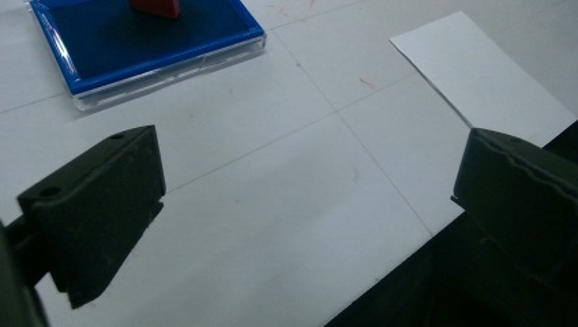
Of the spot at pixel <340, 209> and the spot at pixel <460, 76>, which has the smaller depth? The spot at pixel <340, 209>
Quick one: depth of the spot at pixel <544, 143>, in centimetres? 24.3 centimeters
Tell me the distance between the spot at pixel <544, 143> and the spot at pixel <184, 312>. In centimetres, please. 29.4 centimeters
